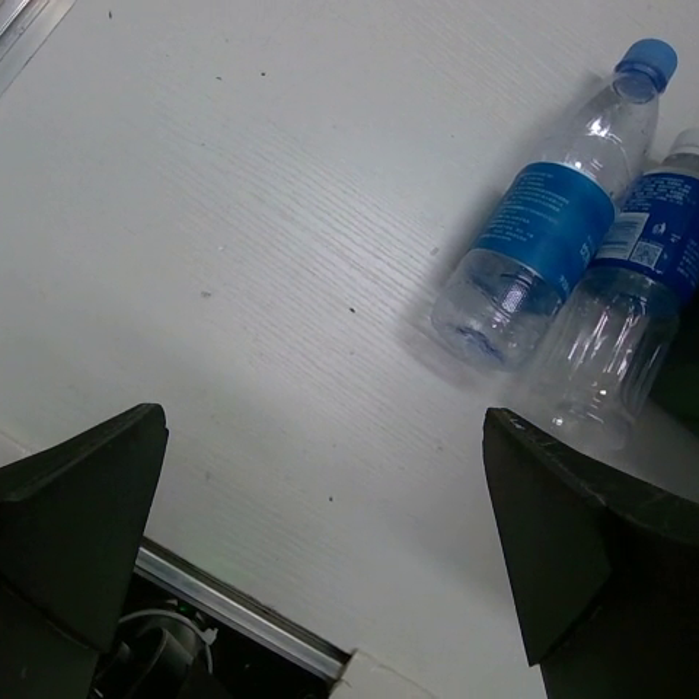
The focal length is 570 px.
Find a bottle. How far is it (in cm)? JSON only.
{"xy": [492, 312], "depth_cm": 30.3}
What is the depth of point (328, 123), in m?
0.348
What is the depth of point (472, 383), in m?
0.358
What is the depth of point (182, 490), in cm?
32.4
